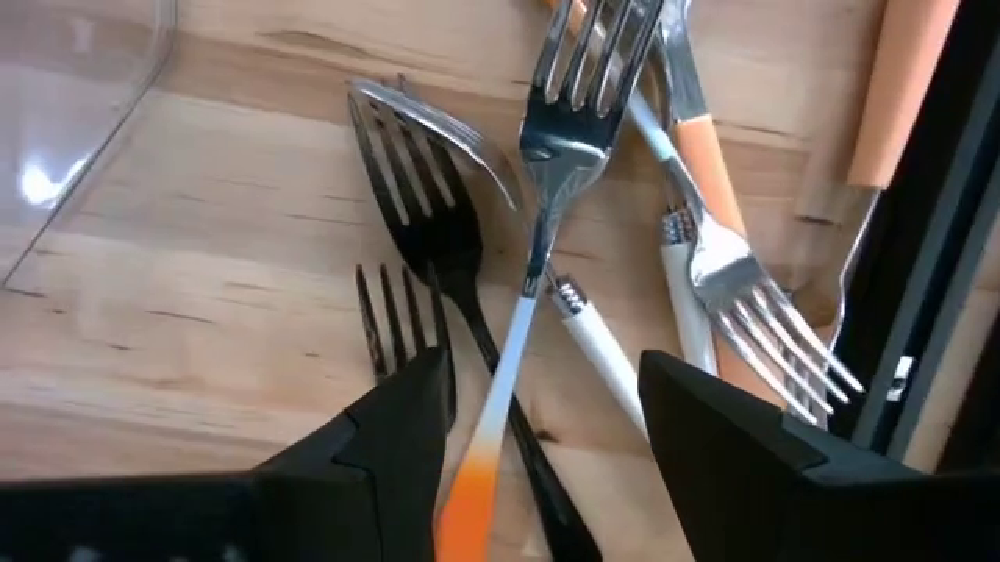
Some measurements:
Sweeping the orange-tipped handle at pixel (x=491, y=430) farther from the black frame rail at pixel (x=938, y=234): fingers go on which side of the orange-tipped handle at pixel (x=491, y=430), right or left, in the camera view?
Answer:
right
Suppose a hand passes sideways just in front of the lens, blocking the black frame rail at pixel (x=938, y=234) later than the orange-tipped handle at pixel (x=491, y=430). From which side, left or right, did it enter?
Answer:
left
